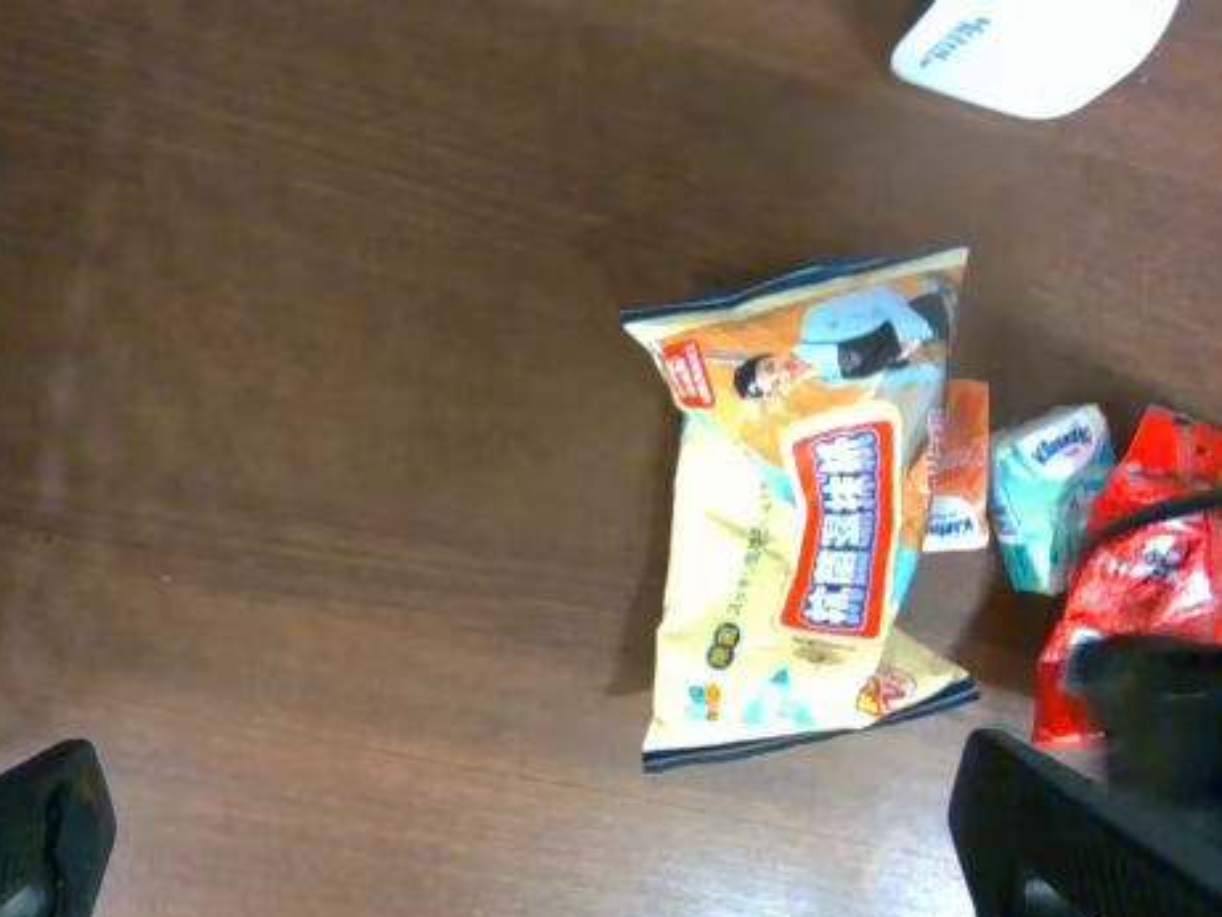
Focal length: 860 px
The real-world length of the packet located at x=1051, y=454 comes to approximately 82mm.
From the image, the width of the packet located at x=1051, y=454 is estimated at 44mm.
